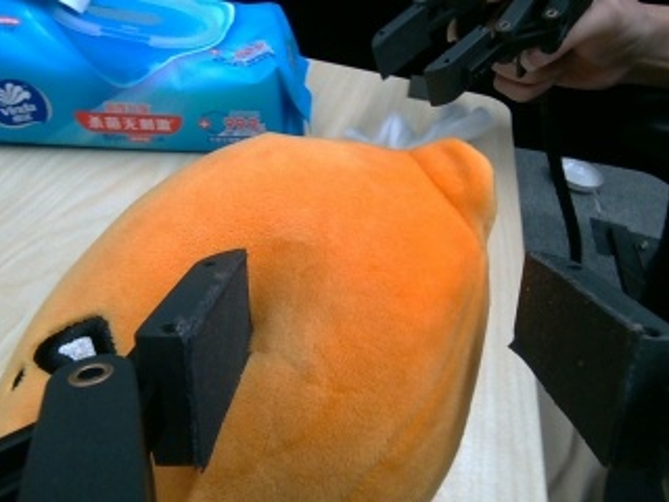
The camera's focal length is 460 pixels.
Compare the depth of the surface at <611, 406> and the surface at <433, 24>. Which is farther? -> The surface at <433, 24>
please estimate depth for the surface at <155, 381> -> 6.8 centimeters
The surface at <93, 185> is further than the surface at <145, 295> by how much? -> 17.5 centimeters
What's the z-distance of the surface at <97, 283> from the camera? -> 10.0 centimeters
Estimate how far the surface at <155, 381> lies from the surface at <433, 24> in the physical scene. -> 26.4 centimeters
